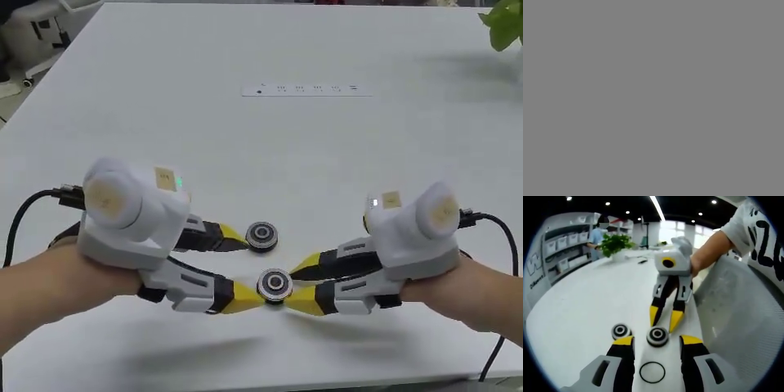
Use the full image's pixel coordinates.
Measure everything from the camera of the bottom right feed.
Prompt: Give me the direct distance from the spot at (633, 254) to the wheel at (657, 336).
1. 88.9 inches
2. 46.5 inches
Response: 2. 46.5 inches

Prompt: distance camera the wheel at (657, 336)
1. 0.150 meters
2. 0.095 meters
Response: 1. 0.150 meters

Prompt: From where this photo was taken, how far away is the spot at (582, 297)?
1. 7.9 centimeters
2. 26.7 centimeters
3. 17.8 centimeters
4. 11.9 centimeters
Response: 2. 26.7 centimeters

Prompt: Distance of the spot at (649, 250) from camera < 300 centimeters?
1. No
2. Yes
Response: 2. Yes

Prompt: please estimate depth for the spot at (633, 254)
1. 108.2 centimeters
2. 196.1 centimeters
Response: 1. 108.2 centimeters

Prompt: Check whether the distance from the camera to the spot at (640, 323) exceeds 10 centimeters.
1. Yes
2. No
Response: 1. Yes

